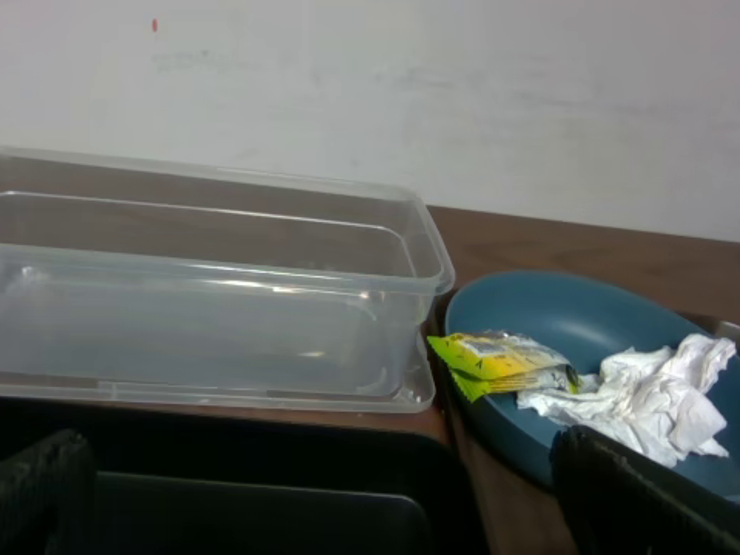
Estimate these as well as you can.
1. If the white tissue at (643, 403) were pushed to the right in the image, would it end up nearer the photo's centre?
No.
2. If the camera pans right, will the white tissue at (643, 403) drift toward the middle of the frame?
Yes.
